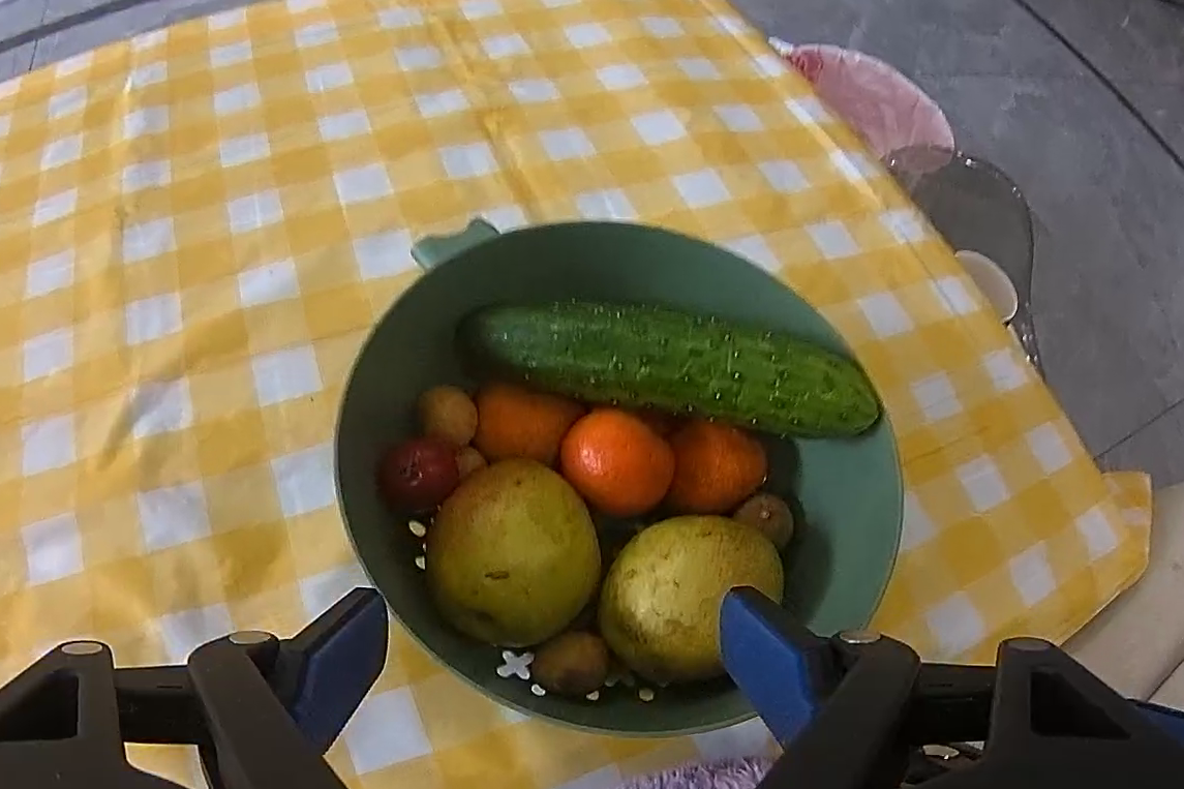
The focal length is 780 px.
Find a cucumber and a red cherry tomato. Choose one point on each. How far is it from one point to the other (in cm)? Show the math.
Cucumber: at (672, 361), depth ≈ 26.8 cm
Red cherry tomato: at (420, 468), depth ≈ 27.0 cm
Gap in the image plane ≈ 9.6 cm
Depth gap = 27.0 - 26.8 = 0.2 cm
Distance = √(gap in the image plane² + depth gap²) = √(9.6² + 0.2²) = 9.6 cm
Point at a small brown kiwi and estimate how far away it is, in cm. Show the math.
Location: (569, 665)
Edges: (532, 662), (608, 662)
Apparent size = 608 - 532 = 76 px
Physical size ≈ 2.7 cm
Depth = focal length × physical size / apparent size = 780 × 2.7 / 76 = 27.7 cm
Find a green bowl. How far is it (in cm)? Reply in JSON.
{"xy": [845, 492], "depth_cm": 28.1}
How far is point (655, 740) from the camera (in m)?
0.273
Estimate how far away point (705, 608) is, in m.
0.245
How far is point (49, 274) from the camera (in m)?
0.351
